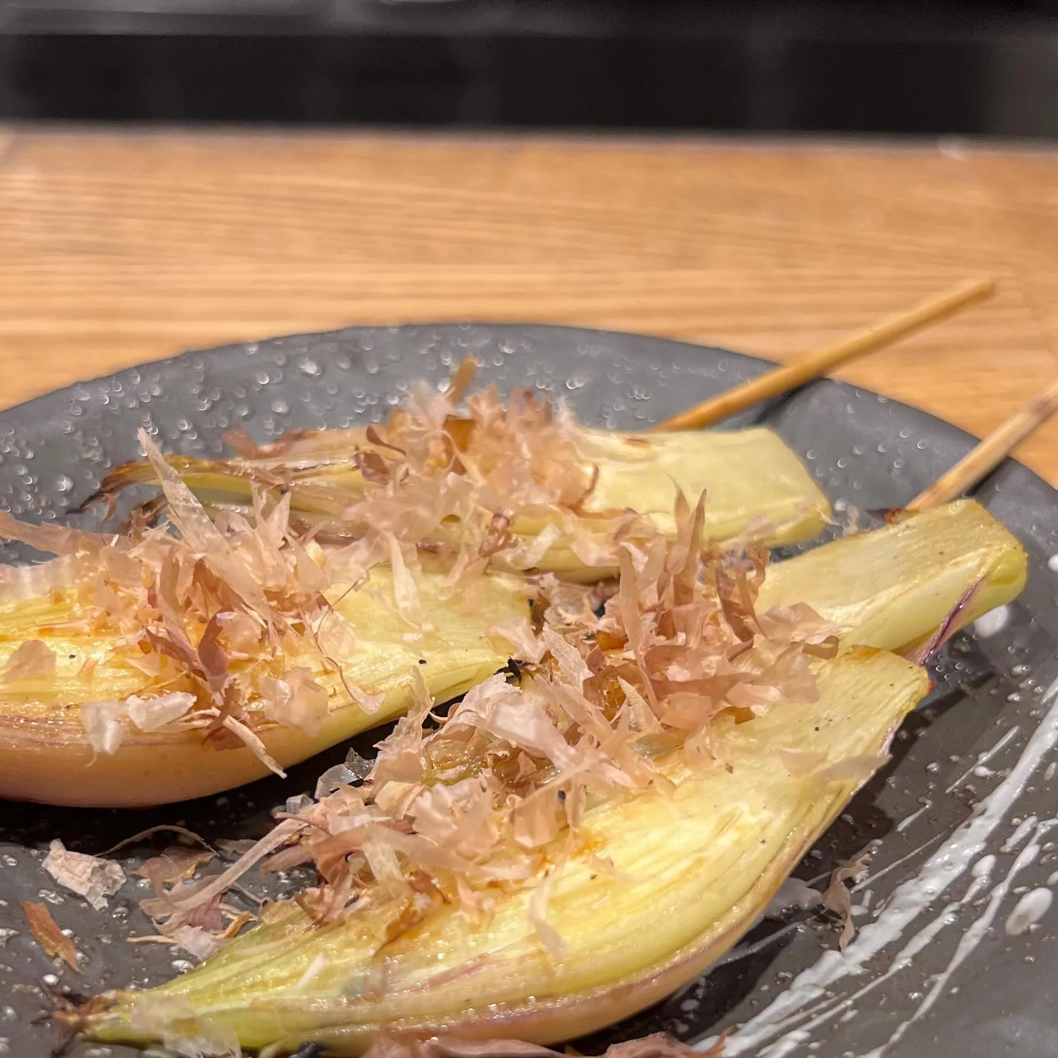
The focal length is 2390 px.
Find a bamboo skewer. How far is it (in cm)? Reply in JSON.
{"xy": [830, 357], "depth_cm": 32.1}
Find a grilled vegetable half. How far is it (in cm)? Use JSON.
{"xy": [583, 916], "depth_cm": 23.6}
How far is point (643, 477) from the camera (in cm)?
30.3
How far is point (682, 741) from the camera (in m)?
0.255
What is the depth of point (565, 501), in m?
0.292
